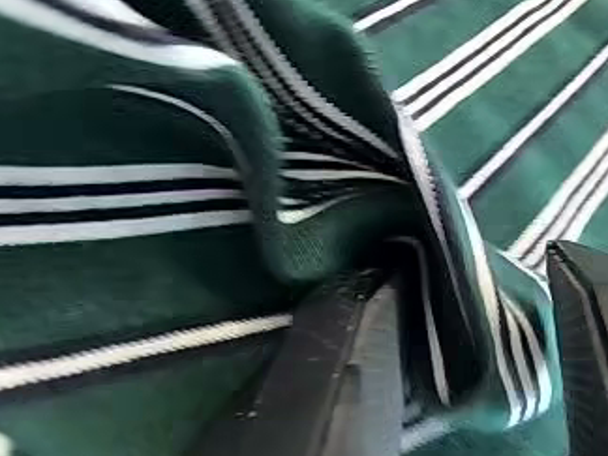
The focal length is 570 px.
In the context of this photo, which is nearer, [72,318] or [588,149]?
[72,318]

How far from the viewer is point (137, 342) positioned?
0.092 metres

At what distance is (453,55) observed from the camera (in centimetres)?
13.8

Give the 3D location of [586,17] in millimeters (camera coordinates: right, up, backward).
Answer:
(86, 65, -162)

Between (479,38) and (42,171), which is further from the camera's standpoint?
(479,38)

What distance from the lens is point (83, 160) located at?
0.097 m

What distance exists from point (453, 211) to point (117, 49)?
5.2cm

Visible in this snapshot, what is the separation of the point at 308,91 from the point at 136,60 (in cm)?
2.6

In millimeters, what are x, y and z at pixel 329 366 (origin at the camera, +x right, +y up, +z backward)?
(3, -17, -69)

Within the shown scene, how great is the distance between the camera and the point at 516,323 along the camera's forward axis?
0.298 feet

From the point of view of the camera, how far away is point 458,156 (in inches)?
4.97

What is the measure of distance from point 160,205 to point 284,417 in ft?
0.152

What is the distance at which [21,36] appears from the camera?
86 mm

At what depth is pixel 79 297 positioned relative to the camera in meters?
0.094

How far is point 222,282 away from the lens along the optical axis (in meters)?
0.096

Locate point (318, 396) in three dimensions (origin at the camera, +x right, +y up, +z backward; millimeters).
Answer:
(2, -19, -65)

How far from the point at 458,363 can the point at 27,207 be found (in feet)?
0.228

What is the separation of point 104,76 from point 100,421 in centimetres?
4.9

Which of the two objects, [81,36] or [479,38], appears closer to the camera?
[81,36]

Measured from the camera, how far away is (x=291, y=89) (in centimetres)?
9.8

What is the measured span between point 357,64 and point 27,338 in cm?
6.3
